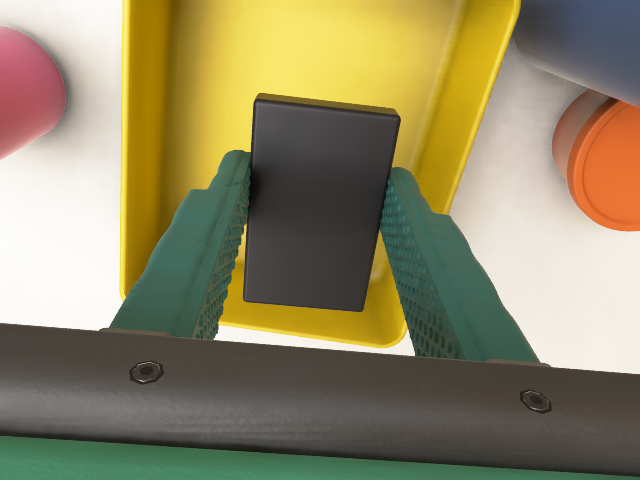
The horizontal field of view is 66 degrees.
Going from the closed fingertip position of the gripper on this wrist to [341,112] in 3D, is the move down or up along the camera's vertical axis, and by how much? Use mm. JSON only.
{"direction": "up", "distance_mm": 24}

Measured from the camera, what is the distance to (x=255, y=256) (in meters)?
0.207

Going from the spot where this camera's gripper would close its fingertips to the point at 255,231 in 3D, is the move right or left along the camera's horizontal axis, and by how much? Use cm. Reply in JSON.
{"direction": "left", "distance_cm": 2.5}

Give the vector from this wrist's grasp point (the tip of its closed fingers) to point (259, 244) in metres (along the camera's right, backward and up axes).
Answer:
(-0.024, 0.003, -0.025)

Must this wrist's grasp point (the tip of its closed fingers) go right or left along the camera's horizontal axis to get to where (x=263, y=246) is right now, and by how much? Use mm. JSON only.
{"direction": "left", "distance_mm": 22}

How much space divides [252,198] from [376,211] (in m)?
0.050

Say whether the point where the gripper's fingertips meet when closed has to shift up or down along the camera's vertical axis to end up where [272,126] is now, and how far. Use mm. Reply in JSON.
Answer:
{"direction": "up", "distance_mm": 19}

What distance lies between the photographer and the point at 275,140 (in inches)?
7.23

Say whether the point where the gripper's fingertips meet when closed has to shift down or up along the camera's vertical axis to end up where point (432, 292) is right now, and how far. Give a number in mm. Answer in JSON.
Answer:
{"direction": "down", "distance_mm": 36}

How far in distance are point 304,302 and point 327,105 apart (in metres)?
0.086

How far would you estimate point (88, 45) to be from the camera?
0.998ft

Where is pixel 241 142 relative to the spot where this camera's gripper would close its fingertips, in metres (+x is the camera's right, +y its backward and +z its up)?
(-0.052, -0.124, 0.043)

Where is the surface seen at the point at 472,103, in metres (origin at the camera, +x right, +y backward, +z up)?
(0.080, -0.257, 0.071)

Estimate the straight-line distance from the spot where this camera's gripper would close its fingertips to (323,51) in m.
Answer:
0.136

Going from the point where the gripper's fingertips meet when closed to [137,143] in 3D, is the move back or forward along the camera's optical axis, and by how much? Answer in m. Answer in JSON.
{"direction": "forward", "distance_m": 0.062}

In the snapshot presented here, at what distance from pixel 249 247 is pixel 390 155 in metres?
0.069

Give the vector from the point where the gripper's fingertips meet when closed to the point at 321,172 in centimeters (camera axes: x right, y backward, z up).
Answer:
(0.2, 1.7, 0.3)

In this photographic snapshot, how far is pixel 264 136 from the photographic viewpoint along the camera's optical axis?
18.3 centimetres

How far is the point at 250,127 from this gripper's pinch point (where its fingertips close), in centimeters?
13.7

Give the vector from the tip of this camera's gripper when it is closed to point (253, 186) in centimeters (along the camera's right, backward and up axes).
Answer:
(-2.5, 1.5, -0.2)
